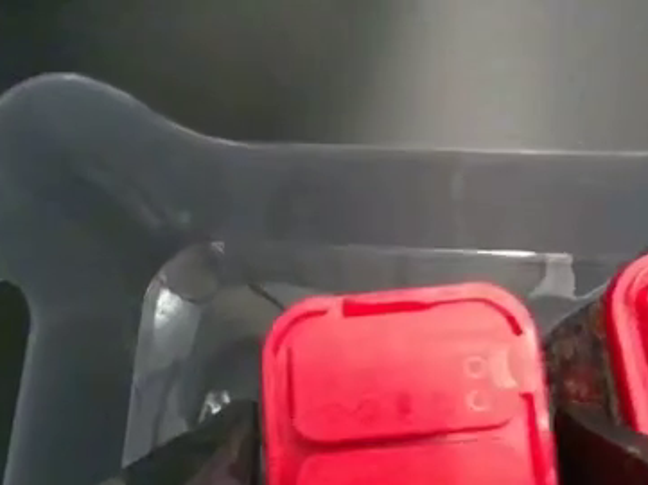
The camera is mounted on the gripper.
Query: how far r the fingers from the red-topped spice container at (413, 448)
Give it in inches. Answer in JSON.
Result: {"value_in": 0.7}
